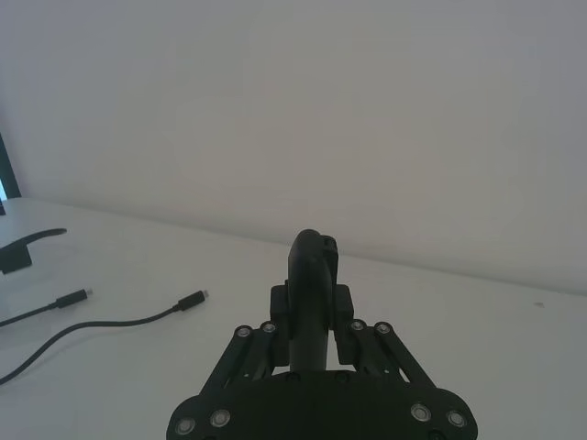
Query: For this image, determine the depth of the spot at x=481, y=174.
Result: 42.0 cm
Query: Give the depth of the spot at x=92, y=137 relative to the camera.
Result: 60.3 cm
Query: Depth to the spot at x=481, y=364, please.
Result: 31.5 cm
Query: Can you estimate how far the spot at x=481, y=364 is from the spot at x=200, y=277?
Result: 30.8 cm
